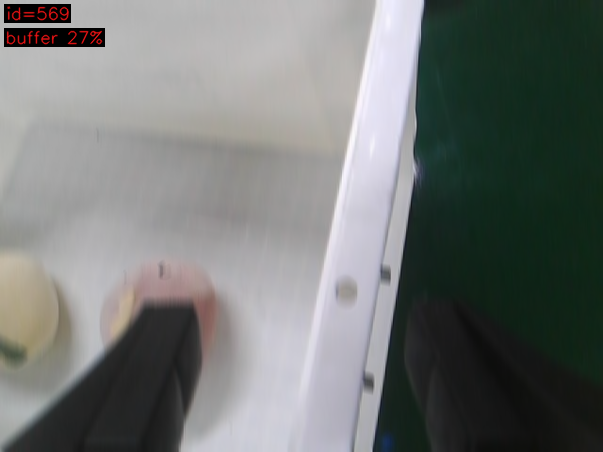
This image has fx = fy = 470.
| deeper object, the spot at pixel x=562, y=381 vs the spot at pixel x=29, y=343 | the spot at pixel x=29, y=343 |
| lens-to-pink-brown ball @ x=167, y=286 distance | 312 mm |
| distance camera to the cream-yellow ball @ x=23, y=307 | 333 mm |
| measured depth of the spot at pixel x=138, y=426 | 73 mm |
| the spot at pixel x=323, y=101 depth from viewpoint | 311 mm |
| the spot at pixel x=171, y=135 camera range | 422 mm |
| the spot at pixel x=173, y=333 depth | 97 mm |
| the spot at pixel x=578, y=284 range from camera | 324 mm |
